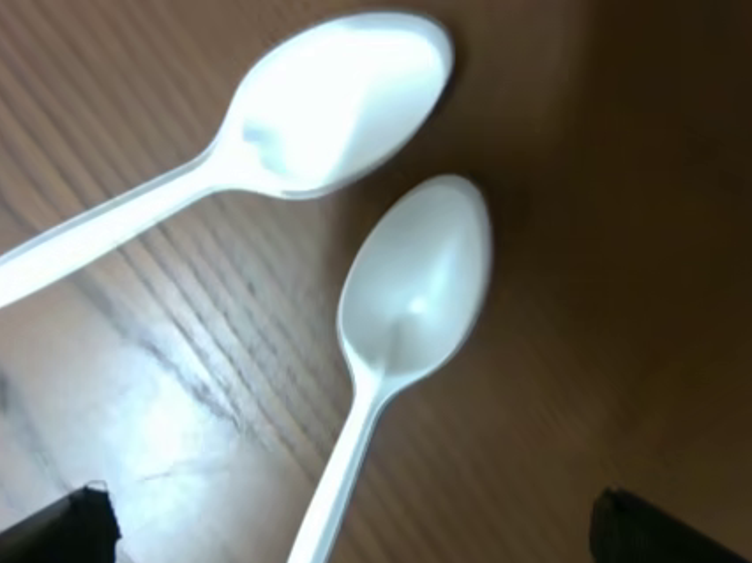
alignment offset from the tool axis to the white plastic spoon at x=336, y=96	Left: 0 cm, then up: 6 cm.
TCP advance needed to reach the white plastic spoon at x=336, y=96	9 cm.
